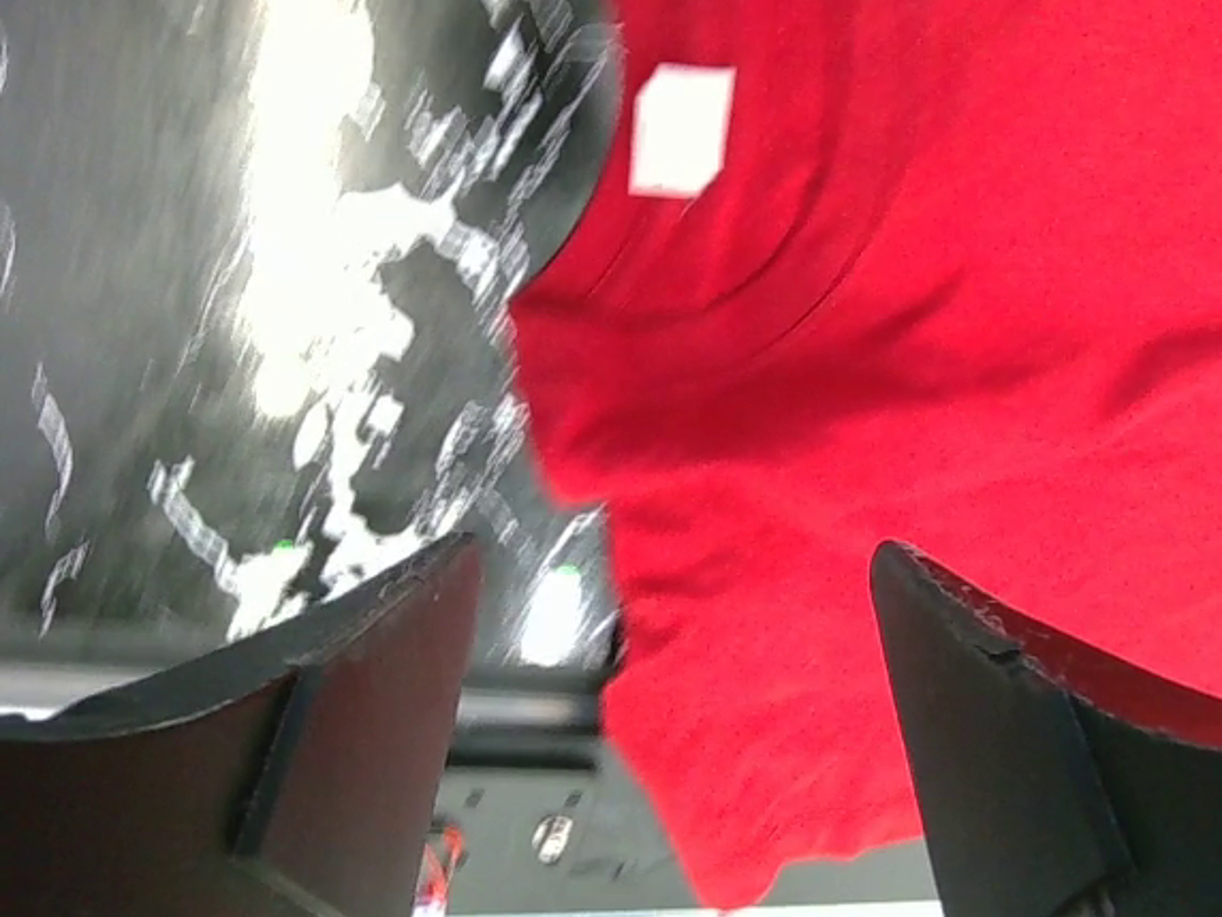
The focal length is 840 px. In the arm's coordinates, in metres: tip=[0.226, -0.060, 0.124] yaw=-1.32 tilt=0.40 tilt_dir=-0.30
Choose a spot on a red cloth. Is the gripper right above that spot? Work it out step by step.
Red cloth: pixel (1009, 300)
Going straight down, the gripper lands at: (597, 317)
Error right in the image ≈ 0.135 m
Error up in the image ≈ -0.002 m
Image right, in the arm's axes = (cos(yaw), sin(yaw)) = (cos(-1.32), sin(-1.32)) = (0.248, -0.969)
Image up, in the arm's axes = (-sin(yaw), cos(yaw)) = (0.969, 0.248)
Move = error right * image right + error up * image up = 0.135 * (0.248, -0.969) + (-0.002) * (0.969, 0.248) = (0.032, -0.131) m
Target = tip + move = (0.226, -0.060) + (0.032, -0.131) = (0.258, -0.191) m
Distance to move = sqrt(0.032^2 + (-0.131)^2) = 0.135 m
Lined up (within 0.02 m)? 0.135 >= 0.02, so no
